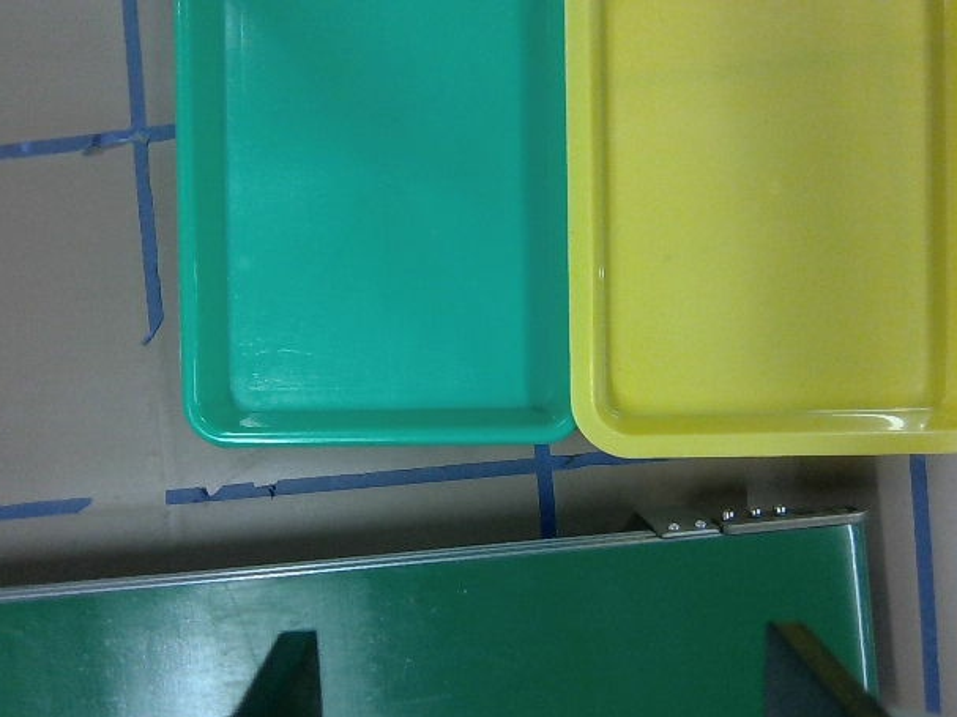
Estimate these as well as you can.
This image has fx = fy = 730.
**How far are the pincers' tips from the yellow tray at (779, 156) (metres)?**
0.399 m

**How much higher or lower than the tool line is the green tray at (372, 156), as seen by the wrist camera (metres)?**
0.164 m up

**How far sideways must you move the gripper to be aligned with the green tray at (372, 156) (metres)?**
0.083 m left

